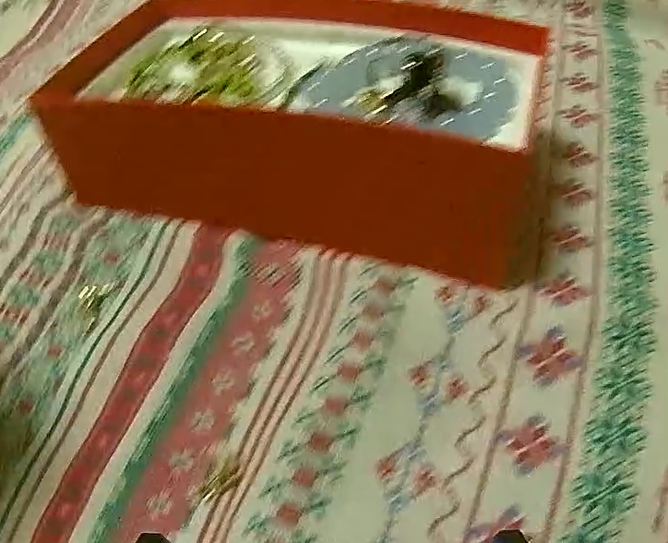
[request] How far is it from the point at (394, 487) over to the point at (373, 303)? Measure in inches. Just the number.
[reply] 2.4
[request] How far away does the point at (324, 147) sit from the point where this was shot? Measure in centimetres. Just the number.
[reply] 16.5
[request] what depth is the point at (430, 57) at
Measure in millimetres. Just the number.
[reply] 185
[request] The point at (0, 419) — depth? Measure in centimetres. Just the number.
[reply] 16.7
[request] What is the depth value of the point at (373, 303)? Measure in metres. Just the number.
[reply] 0.182
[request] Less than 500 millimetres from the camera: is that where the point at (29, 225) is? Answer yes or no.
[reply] yes
